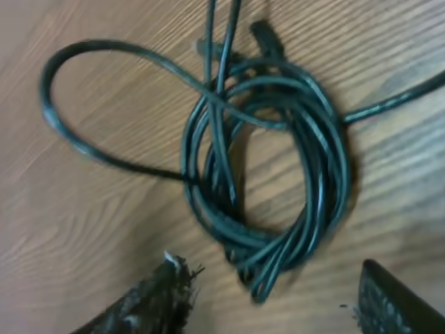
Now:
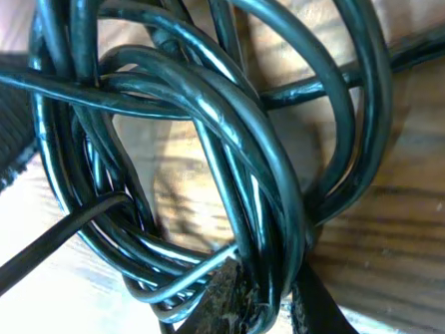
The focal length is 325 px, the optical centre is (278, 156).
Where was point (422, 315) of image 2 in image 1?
out of view
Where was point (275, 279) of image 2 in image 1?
moved
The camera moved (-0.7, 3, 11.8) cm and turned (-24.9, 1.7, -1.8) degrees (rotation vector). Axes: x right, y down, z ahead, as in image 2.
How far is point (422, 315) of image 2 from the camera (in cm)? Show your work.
Same point in image 1: out of view, so can't triangulate
Estimated depth ~ 7.9 cm
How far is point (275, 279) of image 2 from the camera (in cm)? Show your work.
Same point in image 1: it moved, so can't triangulate
Estimated depth ~ 8.5 cm
